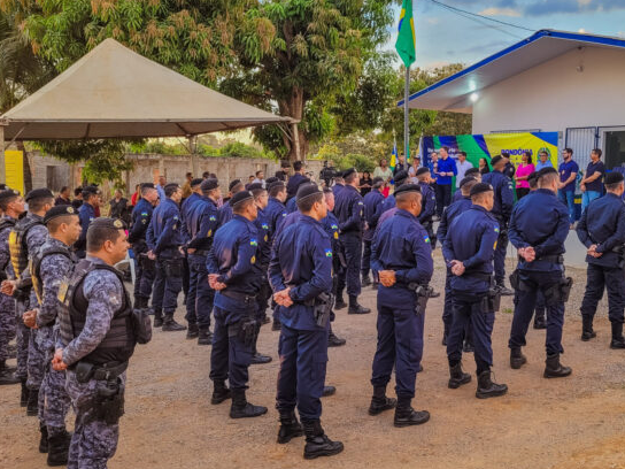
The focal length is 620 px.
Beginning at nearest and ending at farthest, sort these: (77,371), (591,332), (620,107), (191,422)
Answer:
(77,371), (191,422), (591,332), (620,107)

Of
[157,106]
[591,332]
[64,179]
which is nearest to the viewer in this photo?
[591,332]

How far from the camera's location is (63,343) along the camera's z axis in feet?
13.1

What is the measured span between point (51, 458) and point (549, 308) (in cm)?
454

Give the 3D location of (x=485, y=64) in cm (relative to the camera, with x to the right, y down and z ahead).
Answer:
(477, -468, 1684)

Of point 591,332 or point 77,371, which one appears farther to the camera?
point 591,332

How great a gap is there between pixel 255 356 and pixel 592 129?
13446mm

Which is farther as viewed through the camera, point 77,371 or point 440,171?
point 440,171

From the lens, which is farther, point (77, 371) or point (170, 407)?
point (170, 407)

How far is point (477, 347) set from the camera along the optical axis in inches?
220

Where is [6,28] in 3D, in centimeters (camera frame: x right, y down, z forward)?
(-864, -585, 1845)

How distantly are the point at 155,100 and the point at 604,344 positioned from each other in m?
8.89

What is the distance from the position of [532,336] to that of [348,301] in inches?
122

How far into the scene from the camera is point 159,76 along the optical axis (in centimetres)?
1259

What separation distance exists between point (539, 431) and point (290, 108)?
62.4 feet

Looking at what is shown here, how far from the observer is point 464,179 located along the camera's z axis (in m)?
7.74

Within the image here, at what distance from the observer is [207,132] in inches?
579

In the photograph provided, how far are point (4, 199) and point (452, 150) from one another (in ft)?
48.5

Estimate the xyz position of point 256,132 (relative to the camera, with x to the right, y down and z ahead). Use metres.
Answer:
(-2.00, -3.70, 22.88)

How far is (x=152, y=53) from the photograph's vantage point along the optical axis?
1683cm

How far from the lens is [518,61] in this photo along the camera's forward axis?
56.6ft

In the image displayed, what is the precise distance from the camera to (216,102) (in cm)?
1250

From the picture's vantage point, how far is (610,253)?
21.7 feet
